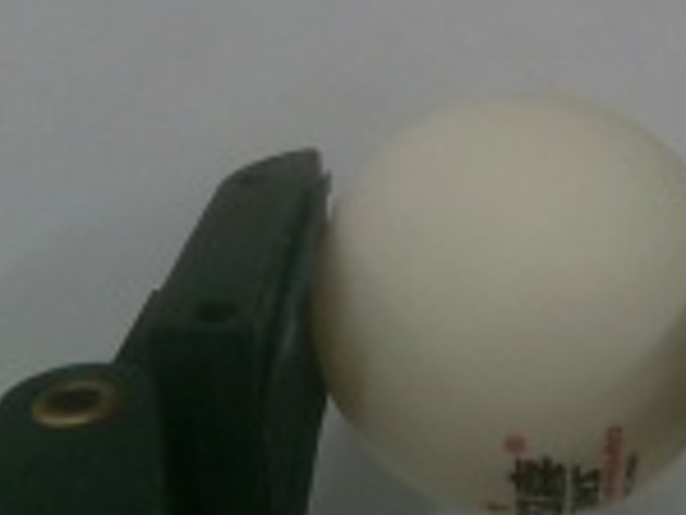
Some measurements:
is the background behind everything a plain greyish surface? Yes, it's a plain grey surface.
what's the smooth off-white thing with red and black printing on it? a ping pong ball, by the look of it
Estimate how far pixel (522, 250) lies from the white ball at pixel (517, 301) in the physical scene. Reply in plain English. Around 3 mm.
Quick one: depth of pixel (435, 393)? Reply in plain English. 72 mm, roughly.
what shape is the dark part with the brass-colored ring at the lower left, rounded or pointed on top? It's rounded on top.
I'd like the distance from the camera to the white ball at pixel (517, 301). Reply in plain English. Roughly 67 mm from the viewpoint.
